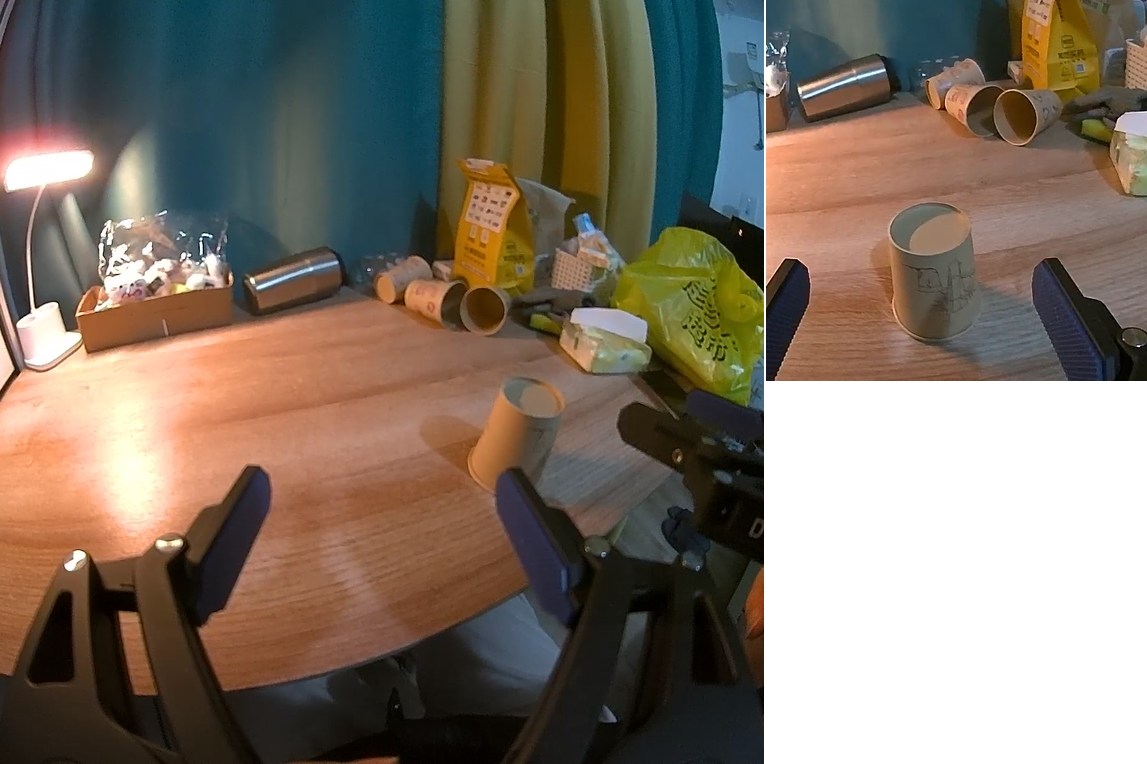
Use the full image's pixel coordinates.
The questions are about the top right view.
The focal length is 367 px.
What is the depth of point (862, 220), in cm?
37.5
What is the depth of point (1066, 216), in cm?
34.7
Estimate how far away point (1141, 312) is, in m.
0.235
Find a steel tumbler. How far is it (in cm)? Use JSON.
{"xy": [846, 88], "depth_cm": 59.8}
